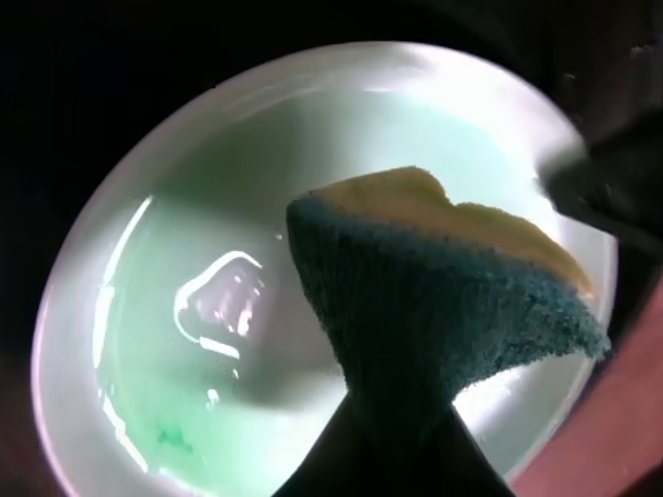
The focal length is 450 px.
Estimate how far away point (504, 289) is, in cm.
7.6
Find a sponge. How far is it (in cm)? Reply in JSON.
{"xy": [445, 289], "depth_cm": 7.4}
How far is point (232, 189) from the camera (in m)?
0.126
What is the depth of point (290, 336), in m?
0.149
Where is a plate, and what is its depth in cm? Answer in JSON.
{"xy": [191, 388], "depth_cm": 14.1}
